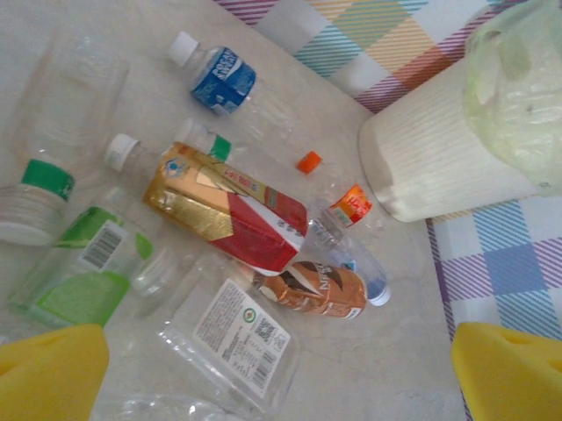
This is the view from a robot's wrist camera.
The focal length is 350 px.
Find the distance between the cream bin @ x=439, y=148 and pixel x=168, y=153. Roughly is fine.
about 380 mm
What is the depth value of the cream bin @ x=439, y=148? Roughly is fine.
about 483 mm
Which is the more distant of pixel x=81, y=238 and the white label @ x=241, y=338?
the white label @ x=241, y=338
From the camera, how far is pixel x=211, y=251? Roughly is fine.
about 303 mm
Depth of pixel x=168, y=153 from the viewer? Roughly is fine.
about 278 mm
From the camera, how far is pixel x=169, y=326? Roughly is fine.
about 248 mm
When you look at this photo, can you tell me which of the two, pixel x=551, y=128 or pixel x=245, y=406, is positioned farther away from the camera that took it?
pixel x=551, y=128
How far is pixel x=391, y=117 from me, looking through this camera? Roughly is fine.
about 563 mm
